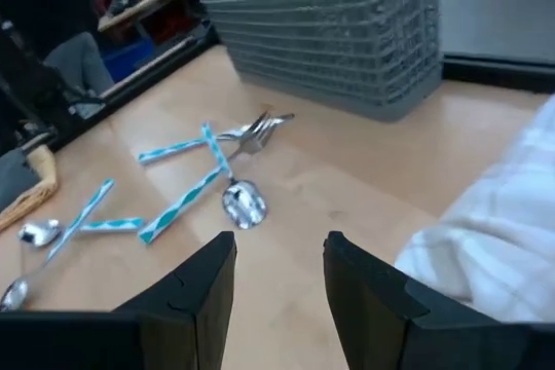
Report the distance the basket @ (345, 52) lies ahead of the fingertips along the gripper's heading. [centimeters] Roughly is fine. 24 centimeters
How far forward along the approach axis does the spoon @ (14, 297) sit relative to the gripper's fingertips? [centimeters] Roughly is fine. 19 centimeters
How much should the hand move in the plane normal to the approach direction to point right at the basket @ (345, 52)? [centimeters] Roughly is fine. right 8 centimeters / up 6 centimeters
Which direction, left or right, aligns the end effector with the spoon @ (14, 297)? left
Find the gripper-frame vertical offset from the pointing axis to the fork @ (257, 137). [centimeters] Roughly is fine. down 3 centimeters
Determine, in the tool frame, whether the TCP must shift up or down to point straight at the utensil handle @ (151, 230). down
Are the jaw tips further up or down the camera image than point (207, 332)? up
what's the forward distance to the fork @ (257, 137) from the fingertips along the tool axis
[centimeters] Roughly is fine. 31 centimeters
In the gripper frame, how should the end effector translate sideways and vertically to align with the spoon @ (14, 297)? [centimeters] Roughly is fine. left 26 centimeters / down 17 centimeters
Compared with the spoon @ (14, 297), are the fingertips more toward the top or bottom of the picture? top
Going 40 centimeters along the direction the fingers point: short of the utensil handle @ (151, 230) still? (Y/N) N
